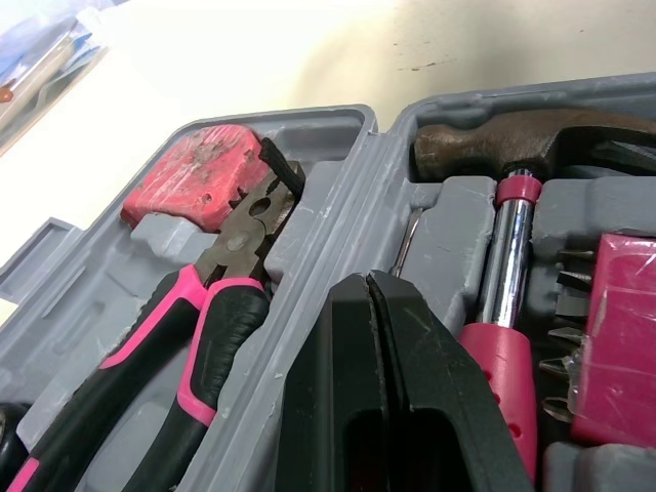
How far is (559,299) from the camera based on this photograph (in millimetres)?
97

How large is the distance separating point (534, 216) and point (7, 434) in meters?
0.174

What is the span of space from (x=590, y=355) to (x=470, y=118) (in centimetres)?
8.9

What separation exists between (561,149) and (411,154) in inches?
1.87

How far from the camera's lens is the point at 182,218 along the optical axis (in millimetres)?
167

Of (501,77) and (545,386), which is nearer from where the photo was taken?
(545,386)

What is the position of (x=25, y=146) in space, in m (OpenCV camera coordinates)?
(-0.329, -0.108, 0.423)

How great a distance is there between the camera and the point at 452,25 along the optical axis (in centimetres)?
23.7

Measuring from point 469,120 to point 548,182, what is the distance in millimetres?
40

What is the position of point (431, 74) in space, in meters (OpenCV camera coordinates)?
(0.051, -0.090, 0.210)

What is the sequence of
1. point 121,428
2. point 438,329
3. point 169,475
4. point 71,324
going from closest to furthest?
point 438,329 < point 169,475 < point 121,428 < point 71,324

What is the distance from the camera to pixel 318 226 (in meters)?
0.133

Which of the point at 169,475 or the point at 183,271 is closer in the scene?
the point at 169,475

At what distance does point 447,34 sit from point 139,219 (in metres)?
0.197

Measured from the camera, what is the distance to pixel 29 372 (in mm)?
150

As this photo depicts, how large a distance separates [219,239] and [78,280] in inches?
3.03

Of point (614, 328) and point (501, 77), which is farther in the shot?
point (501, 77)

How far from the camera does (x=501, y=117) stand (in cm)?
13.3

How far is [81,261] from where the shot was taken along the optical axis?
0.181 metres

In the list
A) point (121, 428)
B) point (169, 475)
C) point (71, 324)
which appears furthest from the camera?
point (71, 324)

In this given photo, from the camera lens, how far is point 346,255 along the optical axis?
123 mm

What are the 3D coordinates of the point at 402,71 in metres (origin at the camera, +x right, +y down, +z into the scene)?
(0.039, -0.098, 0.223)

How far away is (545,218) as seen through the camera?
107mm
